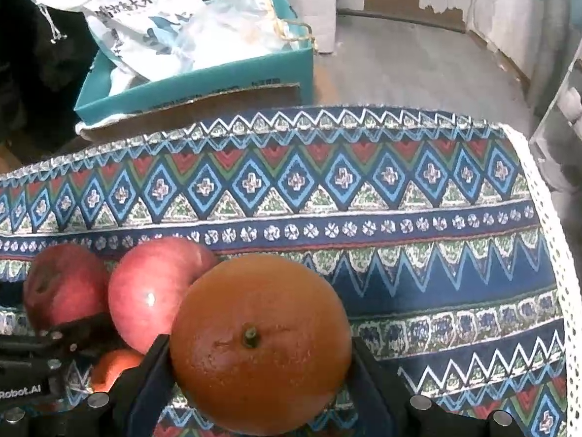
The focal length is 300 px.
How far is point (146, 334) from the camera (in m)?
0.143
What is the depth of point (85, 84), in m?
0.363
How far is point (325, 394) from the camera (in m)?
0.093
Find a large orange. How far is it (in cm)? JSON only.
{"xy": [262, 340], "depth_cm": 8.7}
